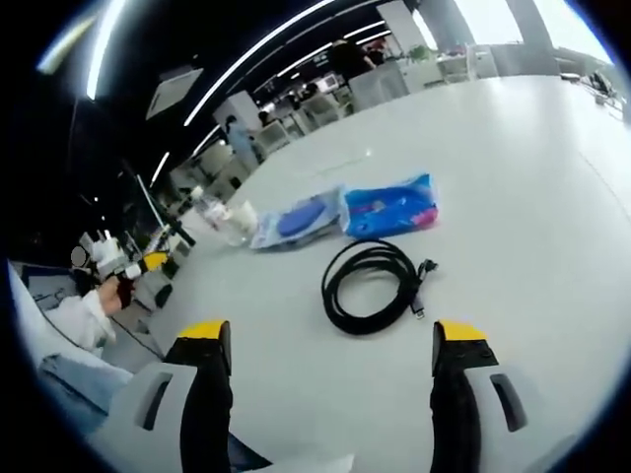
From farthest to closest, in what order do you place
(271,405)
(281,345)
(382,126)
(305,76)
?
(305,76)
(382,126)
(281,345)
(271,405)

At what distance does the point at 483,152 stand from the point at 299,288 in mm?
378

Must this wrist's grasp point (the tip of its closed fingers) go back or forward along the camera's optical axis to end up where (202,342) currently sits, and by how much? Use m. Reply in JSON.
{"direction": "back", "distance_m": 0.053}

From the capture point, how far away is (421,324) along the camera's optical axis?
0.530 ft

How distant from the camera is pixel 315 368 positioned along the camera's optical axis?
18.0cm

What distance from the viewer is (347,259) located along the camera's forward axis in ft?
0.888

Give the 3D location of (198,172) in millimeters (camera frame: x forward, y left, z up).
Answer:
(4320, 3176, 1441)

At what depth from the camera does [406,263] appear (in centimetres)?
20.7

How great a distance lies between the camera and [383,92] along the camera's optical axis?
127.4 centimetres

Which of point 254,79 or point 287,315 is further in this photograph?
point 254,79

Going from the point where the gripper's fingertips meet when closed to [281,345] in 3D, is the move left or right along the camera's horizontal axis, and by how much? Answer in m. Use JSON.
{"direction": "left", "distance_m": 0.066}

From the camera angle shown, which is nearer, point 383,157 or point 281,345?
point 281,345

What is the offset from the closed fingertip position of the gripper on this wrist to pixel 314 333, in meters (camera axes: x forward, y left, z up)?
(0.086, 0.026, -0.059)

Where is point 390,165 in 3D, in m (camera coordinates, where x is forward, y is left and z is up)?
(0.388, -0.127, 0.132)

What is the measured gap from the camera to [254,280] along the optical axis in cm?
34.5

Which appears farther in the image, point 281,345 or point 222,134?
point 222,134

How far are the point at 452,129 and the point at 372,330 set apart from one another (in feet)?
1.469

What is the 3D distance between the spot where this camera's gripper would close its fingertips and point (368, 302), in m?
0.091

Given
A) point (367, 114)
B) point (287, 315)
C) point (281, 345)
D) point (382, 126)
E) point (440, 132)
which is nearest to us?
point (281, 345)

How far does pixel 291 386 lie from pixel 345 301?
4.58 inches

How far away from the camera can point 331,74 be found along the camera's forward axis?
2.719 meters

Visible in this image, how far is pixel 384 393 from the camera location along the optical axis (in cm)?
13.1

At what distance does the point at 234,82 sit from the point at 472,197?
5413 millimetres

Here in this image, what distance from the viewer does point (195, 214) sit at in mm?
1949

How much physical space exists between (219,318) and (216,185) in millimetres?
4760

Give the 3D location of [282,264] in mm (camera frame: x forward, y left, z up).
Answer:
(338, 74, -56)

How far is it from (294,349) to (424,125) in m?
0.559
